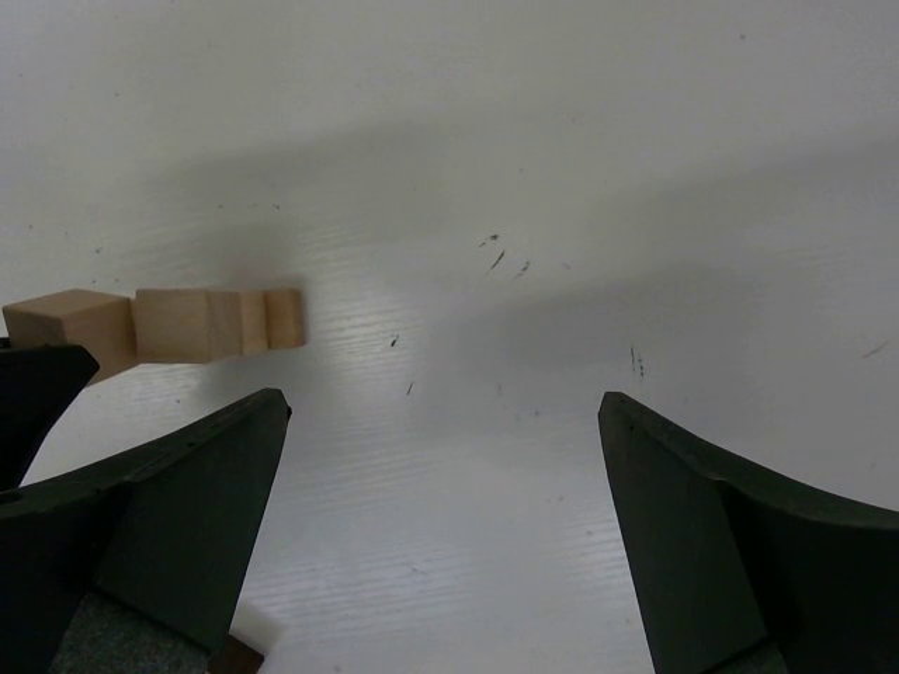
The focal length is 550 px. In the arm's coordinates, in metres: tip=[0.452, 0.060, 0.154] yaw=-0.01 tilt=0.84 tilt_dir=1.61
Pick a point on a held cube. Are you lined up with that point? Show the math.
Held cube: at (56, 320)
Spot straight below the gripper: (468, 362)
Gap right in the image ≈ -0.142 m
Gap up in the image ≈ 0.022 m
Image right, in the arm's axes = (cos(yaw), sin(yaw)) = (cos(-0.01), sin(-0.01)) = (1.000, -0.010)
Image up, in the arm's axes = (-sin(yaw), cos(yaw)) = (0.010, 1.000)
Move = gap right × image right + gap up × image up = -0.142 × (1.000, -0.010) + 0.022 × (0.010, 1.000) = (-0.142, 0.023) m
Target = tip + move = (0.452, 0.060) + (-0.142, 0.023) = (0.310, 0.083) m
Distance to move = √((-0.142)² + 0.023²) = 0.144 m
Lined up (within 0.02 m)? 0.144 ≥ 0.02, so no
